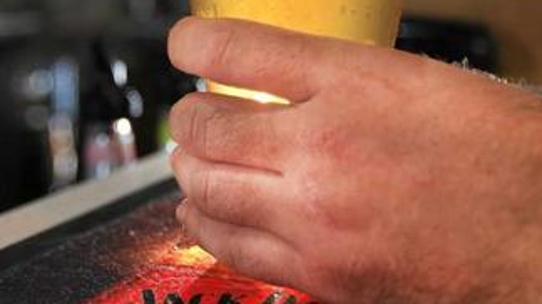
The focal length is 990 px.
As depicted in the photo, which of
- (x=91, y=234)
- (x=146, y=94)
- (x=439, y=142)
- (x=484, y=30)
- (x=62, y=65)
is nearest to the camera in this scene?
(x=439, y=142)

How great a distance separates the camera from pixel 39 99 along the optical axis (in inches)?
167

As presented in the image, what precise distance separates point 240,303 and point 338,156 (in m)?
0.13

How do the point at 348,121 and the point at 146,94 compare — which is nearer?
the point at 348,121

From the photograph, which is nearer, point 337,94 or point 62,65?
point 337,94

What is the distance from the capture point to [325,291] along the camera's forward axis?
1.80 feet

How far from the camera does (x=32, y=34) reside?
4.34 meters

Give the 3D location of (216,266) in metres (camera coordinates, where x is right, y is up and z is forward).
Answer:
(-0.04, -0.07, 0.66)

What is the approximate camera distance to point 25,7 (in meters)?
5.63

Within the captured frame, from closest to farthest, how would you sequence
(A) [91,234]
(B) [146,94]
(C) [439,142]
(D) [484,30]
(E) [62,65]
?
(C) [439,142], (A) [91,234], (B) [146,94], (D) [484,30], (E) [62,65]

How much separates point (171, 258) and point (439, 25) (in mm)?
1520

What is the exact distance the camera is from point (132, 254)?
69cm

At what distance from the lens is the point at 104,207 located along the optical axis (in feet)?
2.75

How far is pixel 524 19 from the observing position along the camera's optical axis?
245cm

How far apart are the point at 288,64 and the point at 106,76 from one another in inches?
20.7

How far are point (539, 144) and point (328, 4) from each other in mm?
243

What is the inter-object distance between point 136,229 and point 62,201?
0.14 meters

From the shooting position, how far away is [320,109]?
1.68 ft

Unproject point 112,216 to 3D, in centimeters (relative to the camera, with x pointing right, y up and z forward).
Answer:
(-13, -5, 81)

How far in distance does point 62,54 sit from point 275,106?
3.91m

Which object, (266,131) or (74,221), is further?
(74,221)

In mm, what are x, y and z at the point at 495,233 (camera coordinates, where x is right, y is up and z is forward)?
(113, -41, 495)

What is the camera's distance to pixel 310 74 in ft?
1.70
